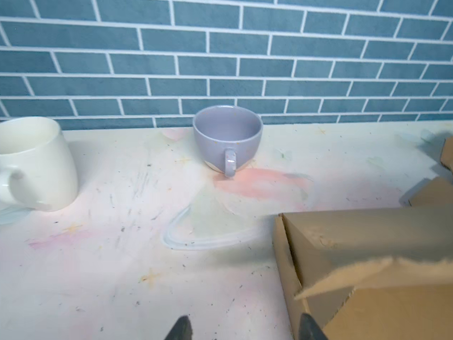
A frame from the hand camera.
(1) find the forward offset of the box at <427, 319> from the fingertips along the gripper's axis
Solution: about 4.6 inches
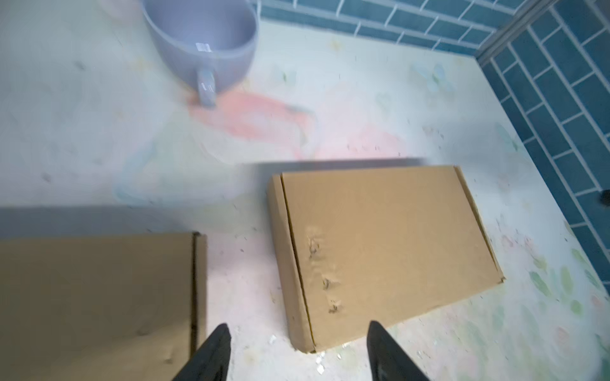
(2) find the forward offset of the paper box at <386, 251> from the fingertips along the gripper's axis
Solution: about 5.1 inches
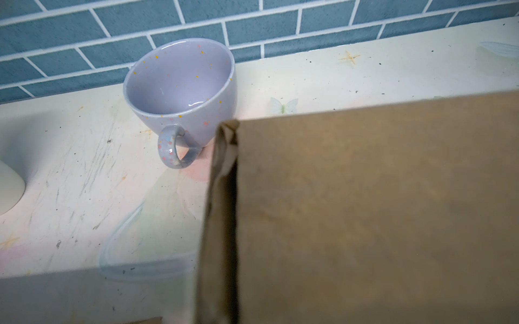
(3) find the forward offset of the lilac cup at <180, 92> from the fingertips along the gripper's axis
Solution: about 8.4 inches
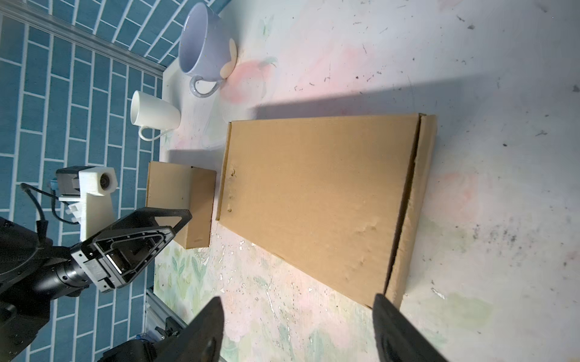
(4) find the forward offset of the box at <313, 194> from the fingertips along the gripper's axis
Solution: about 5.4 inches
